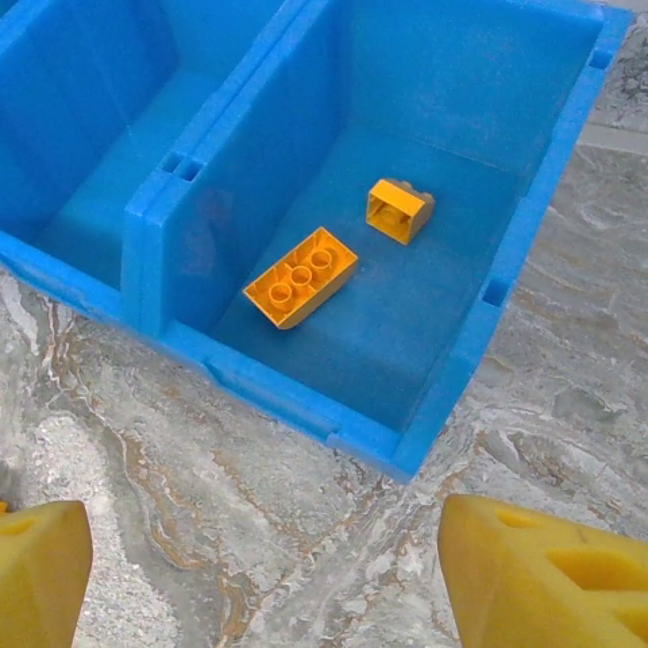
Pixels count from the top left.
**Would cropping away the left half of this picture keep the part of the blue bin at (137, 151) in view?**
No

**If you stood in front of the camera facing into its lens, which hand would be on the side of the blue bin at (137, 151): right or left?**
Right

